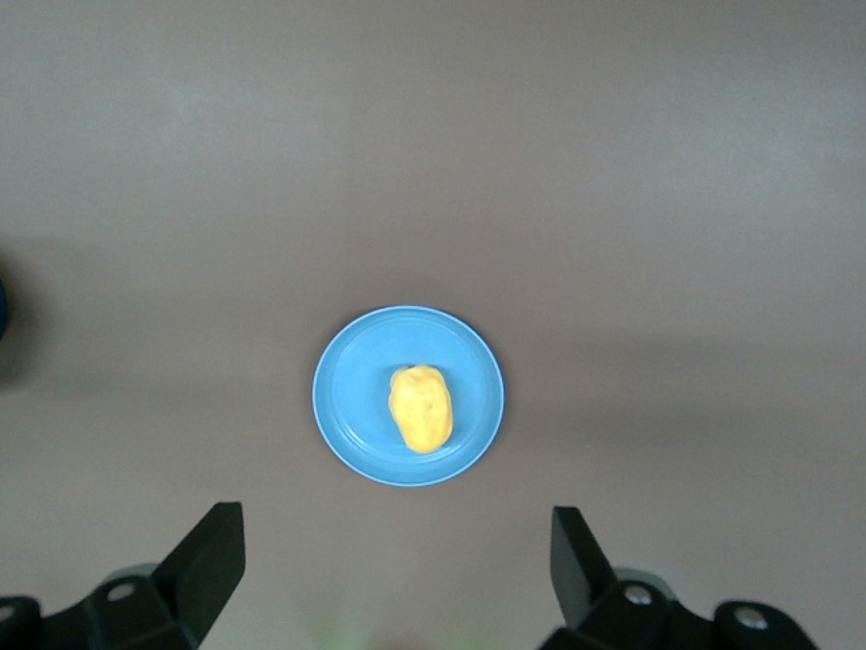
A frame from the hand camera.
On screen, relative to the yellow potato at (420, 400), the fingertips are lower.
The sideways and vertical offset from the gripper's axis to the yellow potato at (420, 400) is 0.2 cm to the left and 5.1 cm down.
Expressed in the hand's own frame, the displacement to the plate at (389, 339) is 3.5 cm to the left, 0.3 cm up and 38.3 cm forward.
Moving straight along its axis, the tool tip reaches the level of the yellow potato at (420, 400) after 34.1 cm.
